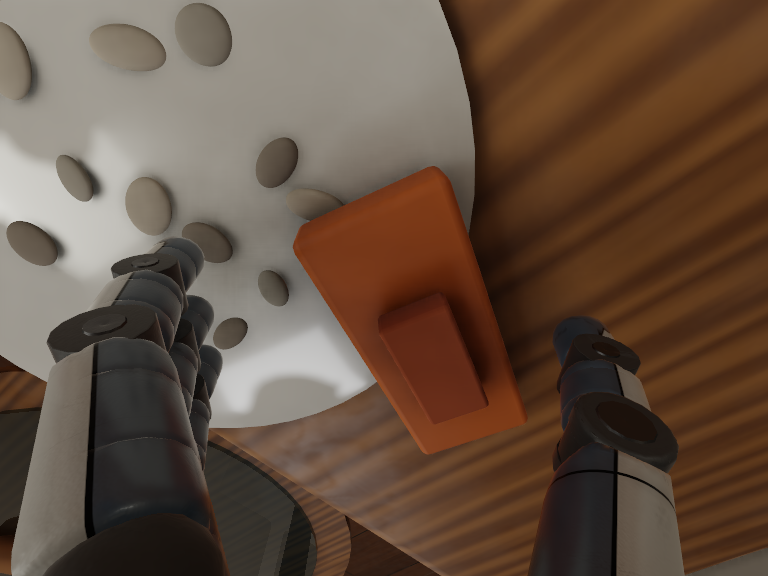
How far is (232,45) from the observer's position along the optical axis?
0.373 ft

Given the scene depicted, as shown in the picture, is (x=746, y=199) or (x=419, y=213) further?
(x=746, y=199)

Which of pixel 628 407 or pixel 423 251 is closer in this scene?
pixel 628 407

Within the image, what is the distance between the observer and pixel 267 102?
0.12 m

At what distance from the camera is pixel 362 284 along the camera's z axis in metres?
0.13

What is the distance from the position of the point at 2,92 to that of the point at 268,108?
90 mm

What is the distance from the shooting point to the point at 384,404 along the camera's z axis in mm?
201

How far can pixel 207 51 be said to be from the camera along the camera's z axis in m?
0.11

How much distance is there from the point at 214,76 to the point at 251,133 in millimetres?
20

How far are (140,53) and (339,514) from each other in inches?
29.87

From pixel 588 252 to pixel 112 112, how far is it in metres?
0.20

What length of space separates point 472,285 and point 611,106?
0.09m

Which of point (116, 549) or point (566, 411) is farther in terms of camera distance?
point (566, 411)

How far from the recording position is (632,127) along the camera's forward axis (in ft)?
0.44

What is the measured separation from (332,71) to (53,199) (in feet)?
0.40

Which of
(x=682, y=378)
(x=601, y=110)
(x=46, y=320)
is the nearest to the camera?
(x=601, y=110)

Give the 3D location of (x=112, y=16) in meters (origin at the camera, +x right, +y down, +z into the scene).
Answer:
(-0.087, -0.087, 0.110)

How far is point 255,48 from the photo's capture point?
0.11 m

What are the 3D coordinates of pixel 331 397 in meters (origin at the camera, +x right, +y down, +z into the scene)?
(-0.029, 0.060, 0.188)

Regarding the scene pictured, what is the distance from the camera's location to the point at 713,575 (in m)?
1.75

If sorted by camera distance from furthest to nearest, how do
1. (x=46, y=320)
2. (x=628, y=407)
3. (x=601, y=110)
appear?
(x=46, y=320)
(x=601, y=110)
(x=628, y=407)

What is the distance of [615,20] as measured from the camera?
0.12 meters

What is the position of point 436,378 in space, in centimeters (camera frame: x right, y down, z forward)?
(2.1, 3.7, 13.9)
